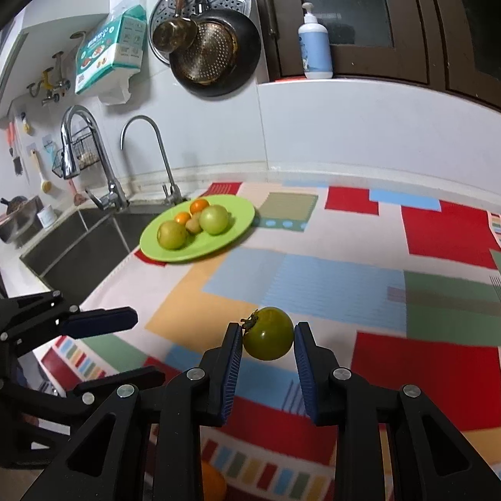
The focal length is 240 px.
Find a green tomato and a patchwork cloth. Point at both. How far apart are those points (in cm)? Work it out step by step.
Green tomato: pixel (269, 329), depth ≈ 11.5 cm
Patchwork cloth: pixel (421, 291), depth ≈ 25.4 cm
Offset across the image ≈ 19.4 cm
Depth offset = 25.4 - 11.5 = 13.9 cm
Total distance = sqrt(offset across the image^2 + depth offset^2) = sqrt(19.4^2 + 13.9^2) = 23.9 cm
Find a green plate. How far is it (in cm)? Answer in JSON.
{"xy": [201, 244], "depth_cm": 38.3}
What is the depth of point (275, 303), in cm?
27.4
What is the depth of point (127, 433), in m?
0.047
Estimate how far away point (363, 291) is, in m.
0.270
